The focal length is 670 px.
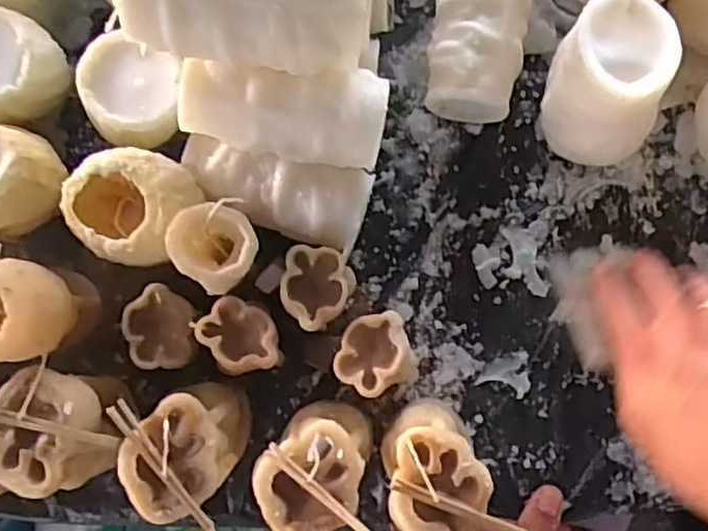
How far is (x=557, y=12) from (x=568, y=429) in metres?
0.300

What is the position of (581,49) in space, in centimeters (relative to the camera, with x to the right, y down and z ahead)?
(12.9, -12.3, 37.4)

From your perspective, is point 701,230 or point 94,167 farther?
point 701,230

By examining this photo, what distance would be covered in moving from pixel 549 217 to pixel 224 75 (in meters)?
0.244

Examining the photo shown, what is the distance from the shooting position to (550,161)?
18.84 inches

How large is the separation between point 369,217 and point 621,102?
19.0 cm

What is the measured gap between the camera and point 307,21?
33.5 cm

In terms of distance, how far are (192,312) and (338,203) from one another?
115 mm

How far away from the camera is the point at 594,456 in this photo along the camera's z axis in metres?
0.456

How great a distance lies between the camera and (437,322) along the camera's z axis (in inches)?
18.61

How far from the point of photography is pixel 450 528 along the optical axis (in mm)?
386

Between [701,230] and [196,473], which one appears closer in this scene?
[196,473]

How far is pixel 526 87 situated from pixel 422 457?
0.905 ft

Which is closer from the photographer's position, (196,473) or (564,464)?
(196,473)

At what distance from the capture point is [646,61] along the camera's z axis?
0.373 m

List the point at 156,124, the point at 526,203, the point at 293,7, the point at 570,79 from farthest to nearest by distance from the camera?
the point at 526,203 → the point at 156,124 → the point at 570,79 → the point at 293,7

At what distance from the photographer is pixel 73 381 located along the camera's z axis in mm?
416

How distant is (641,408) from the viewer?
34.3cm

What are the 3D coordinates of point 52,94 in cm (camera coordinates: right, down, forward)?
(-20.1, -11.4, 45.9)

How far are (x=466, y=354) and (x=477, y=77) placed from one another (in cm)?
18.9

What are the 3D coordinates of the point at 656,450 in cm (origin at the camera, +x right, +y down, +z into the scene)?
(15.5, 9.5, 33.5)

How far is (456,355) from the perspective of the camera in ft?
1.540

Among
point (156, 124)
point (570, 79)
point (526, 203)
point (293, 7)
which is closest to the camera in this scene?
point (293, 7)
